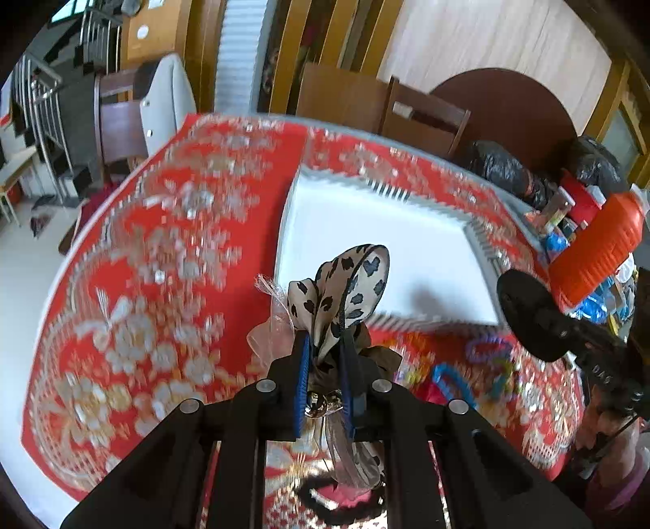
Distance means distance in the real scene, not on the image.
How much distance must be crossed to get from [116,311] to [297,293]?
0.213 meters

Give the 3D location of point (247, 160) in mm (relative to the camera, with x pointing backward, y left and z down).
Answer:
(-397, 138, -199)

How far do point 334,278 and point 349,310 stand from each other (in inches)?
0.70

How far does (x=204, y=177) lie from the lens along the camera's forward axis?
1.135 ft

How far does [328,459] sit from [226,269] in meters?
0.215

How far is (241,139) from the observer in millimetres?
445

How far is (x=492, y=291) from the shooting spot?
0.333 meters

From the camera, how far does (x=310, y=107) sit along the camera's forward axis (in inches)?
35.24

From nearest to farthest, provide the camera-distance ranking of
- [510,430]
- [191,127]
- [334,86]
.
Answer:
1. [510,430]
2. [191,127]
3. [334,86]

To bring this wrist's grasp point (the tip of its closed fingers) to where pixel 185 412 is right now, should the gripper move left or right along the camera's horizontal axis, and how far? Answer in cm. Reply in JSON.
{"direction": "left", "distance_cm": 4.5}

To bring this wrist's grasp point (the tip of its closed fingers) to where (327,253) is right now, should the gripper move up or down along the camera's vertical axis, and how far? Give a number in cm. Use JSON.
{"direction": "up", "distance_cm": 5.9}

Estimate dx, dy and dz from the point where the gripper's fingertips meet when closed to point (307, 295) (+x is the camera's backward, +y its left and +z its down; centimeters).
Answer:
(-0.2, 1.0, -2.3)

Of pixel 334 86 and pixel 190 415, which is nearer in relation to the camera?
pixel 190 415

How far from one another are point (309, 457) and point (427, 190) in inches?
20.30

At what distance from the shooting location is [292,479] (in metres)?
0.151

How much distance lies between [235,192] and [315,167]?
0.534ft

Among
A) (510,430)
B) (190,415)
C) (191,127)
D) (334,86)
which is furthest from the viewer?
(334,86)

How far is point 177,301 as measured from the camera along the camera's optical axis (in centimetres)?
22.1

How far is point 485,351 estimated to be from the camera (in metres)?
0.267

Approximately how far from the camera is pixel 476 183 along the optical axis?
61.8 cm

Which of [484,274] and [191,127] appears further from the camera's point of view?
[191,127]

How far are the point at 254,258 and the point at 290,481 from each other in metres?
0.230

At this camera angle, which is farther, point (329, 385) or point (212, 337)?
point (212, 337)

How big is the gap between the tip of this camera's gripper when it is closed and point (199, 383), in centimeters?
13.4

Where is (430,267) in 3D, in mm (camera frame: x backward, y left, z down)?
(-332, -148, -8)

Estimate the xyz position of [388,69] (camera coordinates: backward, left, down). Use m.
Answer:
(-0.858, -0.293, -0.954)

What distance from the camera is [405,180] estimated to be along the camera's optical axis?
19.03 inches
